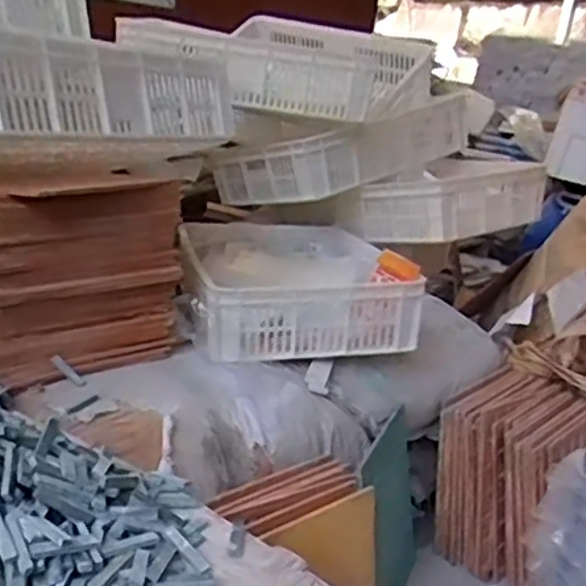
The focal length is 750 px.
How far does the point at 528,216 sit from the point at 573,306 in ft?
0.991

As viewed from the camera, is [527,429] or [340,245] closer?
[527,429]

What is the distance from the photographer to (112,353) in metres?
1.206

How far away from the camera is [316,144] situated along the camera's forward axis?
1.668 meters

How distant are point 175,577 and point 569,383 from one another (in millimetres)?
1306

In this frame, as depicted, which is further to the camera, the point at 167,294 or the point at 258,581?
the point at 167,294

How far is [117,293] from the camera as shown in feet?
3.887

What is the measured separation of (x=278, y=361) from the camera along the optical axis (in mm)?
1328

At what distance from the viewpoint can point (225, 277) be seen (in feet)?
5.274

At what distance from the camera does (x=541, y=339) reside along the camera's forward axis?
195.5 centimetres

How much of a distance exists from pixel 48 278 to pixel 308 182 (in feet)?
2.551

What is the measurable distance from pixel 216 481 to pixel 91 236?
410mm

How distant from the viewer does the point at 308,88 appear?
1.681 m

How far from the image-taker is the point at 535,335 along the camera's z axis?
1.945m

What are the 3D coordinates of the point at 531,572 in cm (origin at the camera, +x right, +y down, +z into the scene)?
(42.1, 49.4, 130.7)

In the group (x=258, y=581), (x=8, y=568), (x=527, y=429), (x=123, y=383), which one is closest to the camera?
(x=8, y=568)

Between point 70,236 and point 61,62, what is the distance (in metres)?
0.237

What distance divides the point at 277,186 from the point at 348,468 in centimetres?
77.7

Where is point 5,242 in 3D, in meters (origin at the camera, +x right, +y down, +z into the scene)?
(-0.390, -0.067, 1.016)

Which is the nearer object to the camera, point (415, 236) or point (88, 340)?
point (88, 340)

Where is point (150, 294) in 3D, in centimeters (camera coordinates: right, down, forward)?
(-23.4, 0.3, 123.1)

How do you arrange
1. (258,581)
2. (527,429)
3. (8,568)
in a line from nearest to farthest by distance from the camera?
1. (8,568)
2. (258,581)
3. (527,429)

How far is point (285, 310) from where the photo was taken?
1.343m
